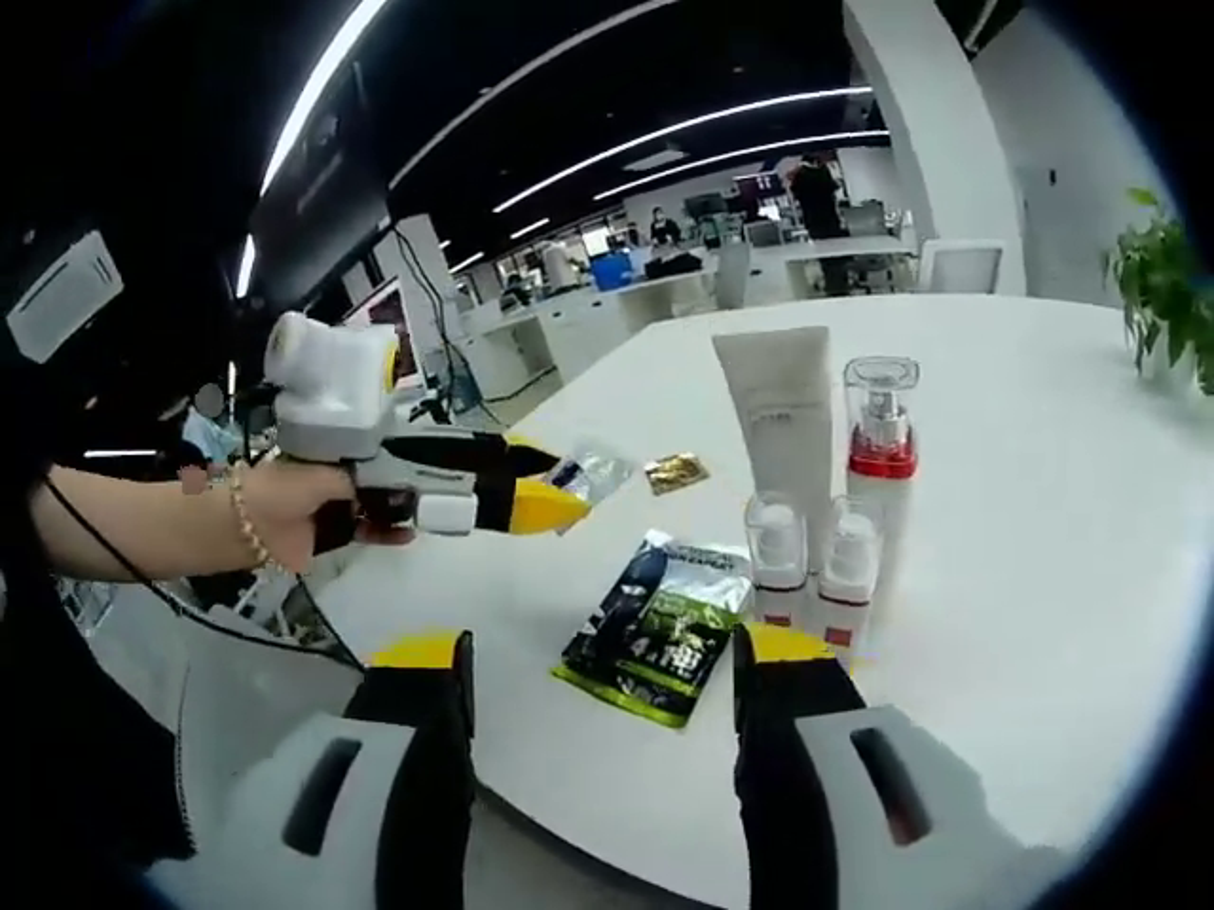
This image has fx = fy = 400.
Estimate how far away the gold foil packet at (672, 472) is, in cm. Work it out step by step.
Actual size ≈ 6.2 cm
Edges: (650, 480), (700, 463)
Apparent size = sqrt((700 - 650)^2 + (480 - 463)^2) = 53 px
Distance = focal length * actual size / apparent size = 400 * 6.2 / 53 = 46.8 cm
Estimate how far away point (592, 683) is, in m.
0.251
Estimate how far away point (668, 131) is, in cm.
372.0
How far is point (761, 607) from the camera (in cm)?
18.9
